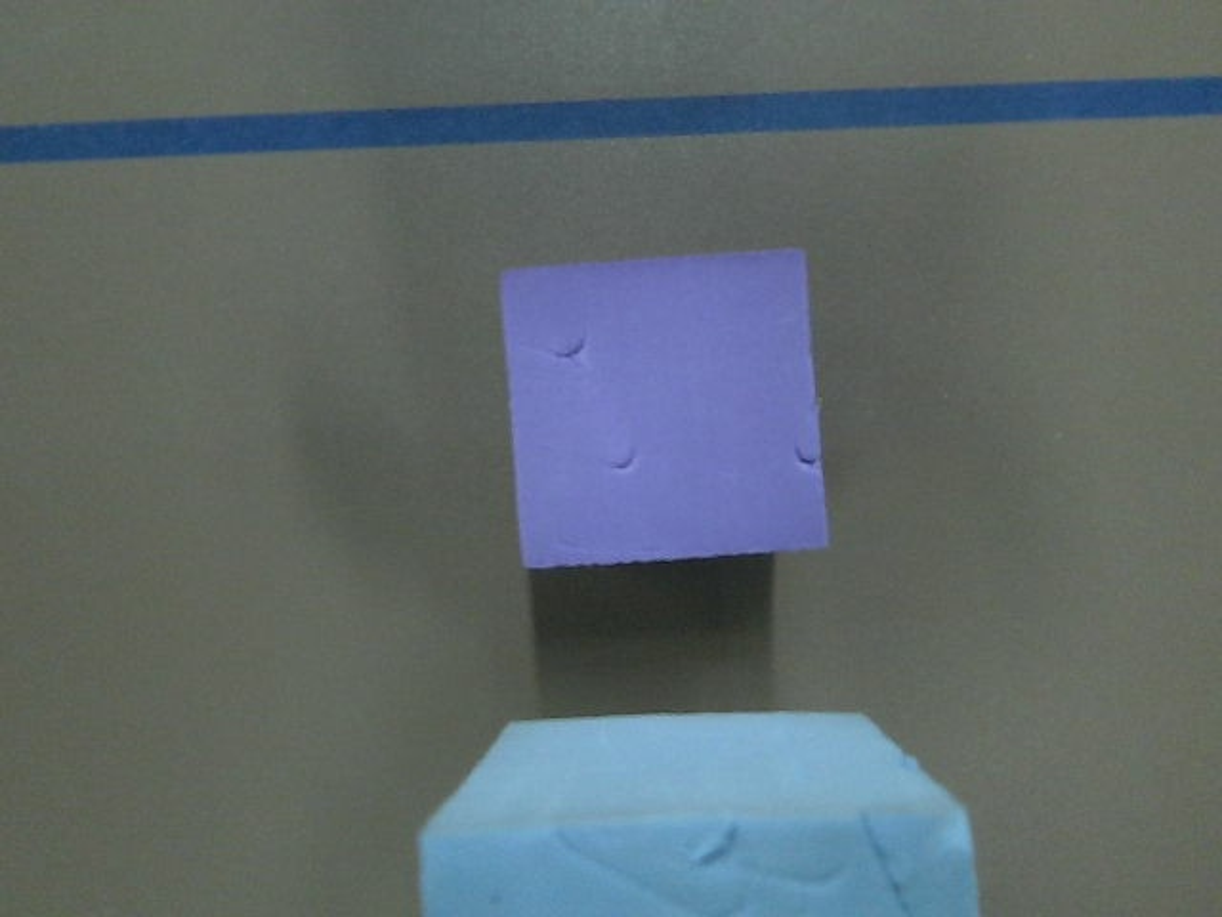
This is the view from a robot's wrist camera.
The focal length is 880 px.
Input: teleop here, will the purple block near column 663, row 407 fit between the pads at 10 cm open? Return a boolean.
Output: true
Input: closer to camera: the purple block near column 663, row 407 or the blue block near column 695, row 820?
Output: blue block
